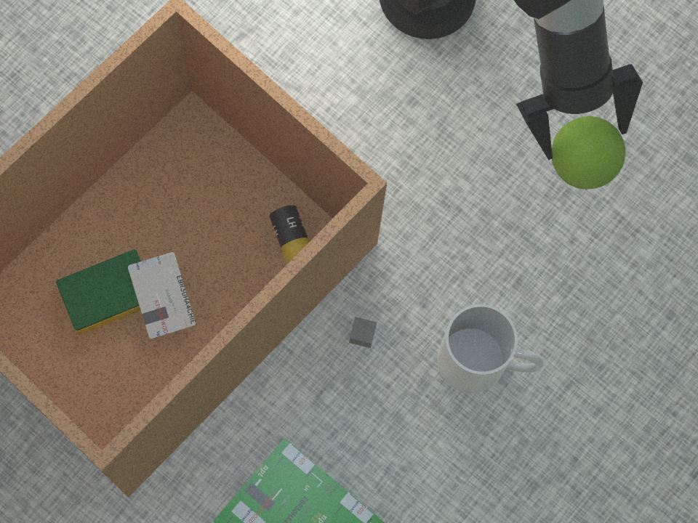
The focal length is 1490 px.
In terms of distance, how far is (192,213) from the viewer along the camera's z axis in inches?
67.49

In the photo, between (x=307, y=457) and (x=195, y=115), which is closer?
(x=307, y=457)

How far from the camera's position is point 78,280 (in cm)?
166.0

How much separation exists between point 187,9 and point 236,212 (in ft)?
0.882

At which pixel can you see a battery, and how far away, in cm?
(289, 231), 167.7 cm

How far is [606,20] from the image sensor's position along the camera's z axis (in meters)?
1.797

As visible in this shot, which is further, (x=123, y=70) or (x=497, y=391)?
(x=497, y=391)

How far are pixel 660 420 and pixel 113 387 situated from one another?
2.011 feet

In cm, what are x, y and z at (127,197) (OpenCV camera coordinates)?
(-25.5, -7.4, 171.7)

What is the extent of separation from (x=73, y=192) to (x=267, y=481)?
0.395m

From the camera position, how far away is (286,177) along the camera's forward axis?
5.672ft

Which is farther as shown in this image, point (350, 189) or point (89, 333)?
point (89, 333)

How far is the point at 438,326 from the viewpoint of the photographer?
1.689 meters

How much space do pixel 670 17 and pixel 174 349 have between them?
717 mm

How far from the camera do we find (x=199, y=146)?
1.736 metres

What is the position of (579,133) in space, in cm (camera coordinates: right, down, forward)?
(24.1, -13.4, 155.6)

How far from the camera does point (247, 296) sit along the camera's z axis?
1.690 metres

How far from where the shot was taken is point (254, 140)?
171.5 centimetres

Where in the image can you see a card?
(161,295)
